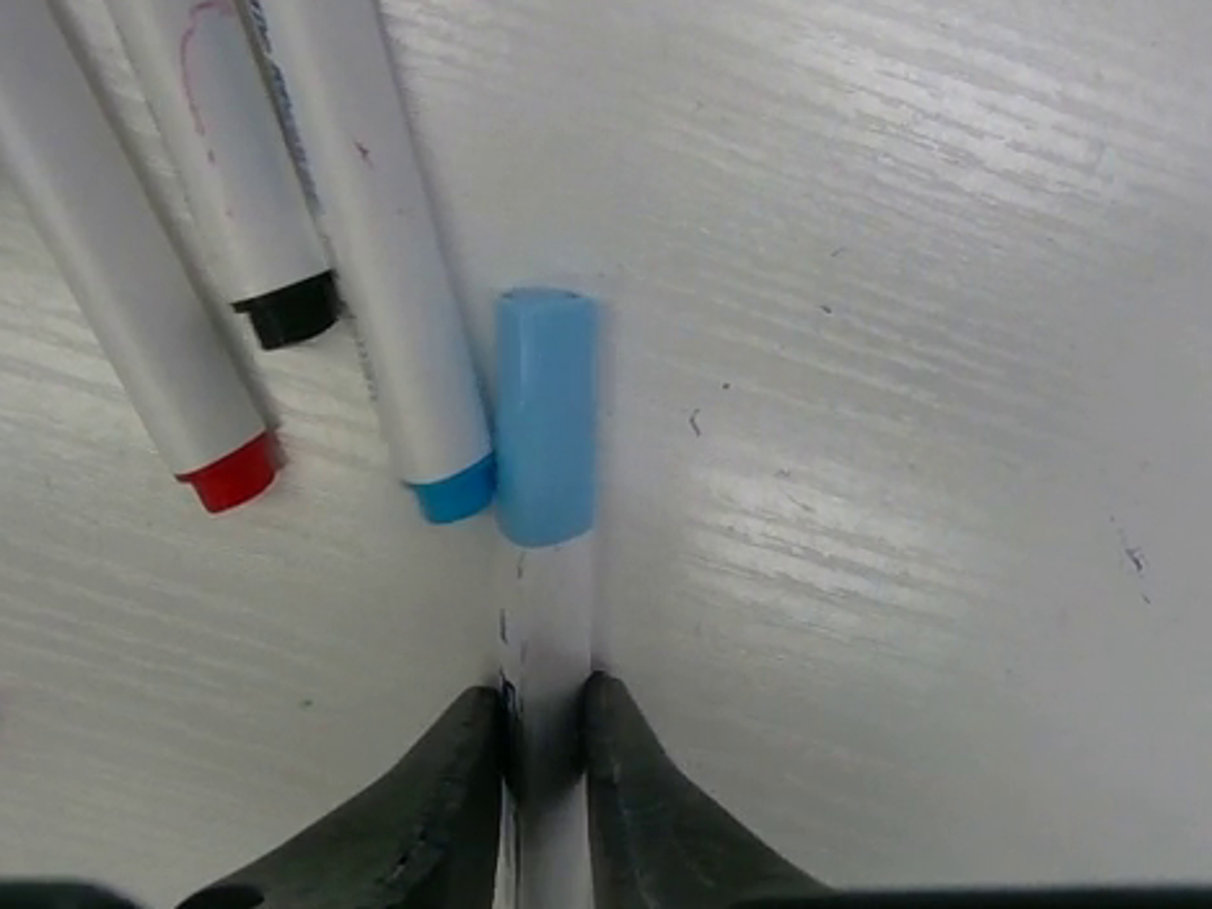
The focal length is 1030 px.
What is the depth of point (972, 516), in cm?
14.1
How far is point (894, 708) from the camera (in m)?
0.15
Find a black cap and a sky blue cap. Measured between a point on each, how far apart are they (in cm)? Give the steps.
Black cap: pixel (291, 314), depth ≈ 12.2 cm
Sky blue cap: pixel (542, 327), depth ≈ 12.2 cm
Offset in the image plane ≈ 3.0 cm
Depth offset = 12.2 - 12.2 = 0.0 cm
Total distance = sqrt(offset in the image plane^2 + depth offset^2) = sqrt(3.0^2 + 0.0^2) = 3.0 cm
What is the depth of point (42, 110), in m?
0.11
